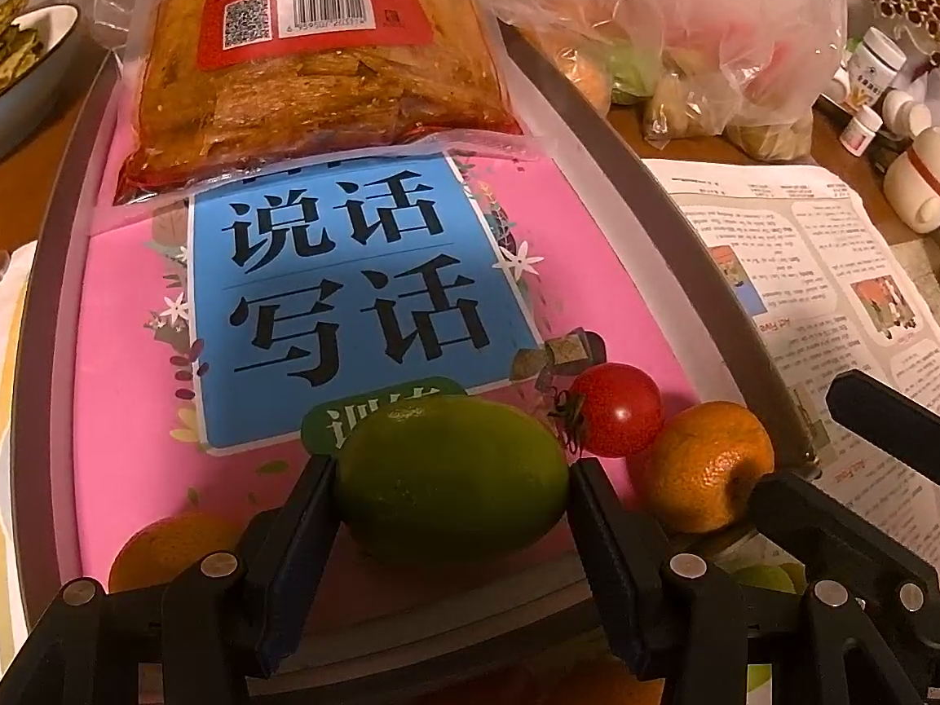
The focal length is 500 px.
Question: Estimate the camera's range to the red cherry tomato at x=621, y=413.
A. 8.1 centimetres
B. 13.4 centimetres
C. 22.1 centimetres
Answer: B

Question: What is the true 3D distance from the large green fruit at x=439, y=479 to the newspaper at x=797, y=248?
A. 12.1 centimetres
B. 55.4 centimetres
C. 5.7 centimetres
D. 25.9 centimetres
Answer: D

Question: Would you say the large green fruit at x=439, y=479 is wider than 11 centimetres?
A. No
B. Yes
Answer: A

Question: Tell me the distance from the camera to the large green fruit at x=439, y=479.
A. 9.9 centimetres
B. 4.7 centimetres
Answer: A

